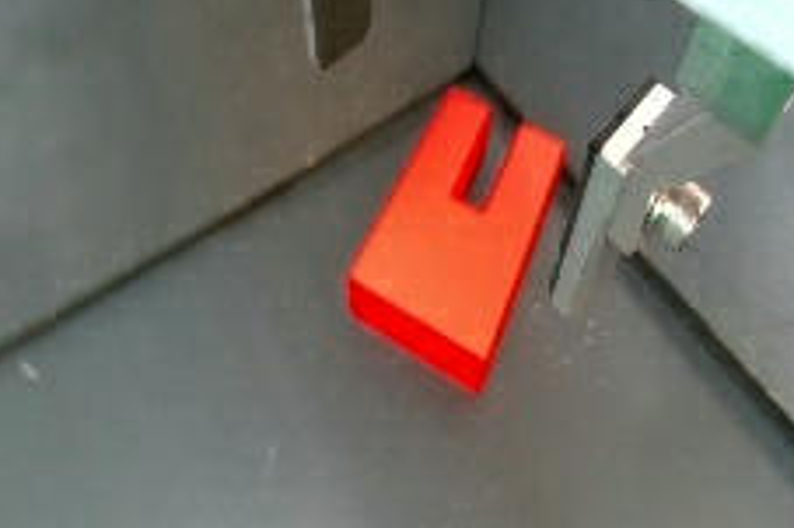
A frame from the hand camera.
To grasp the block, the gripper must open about 2.5 inches.
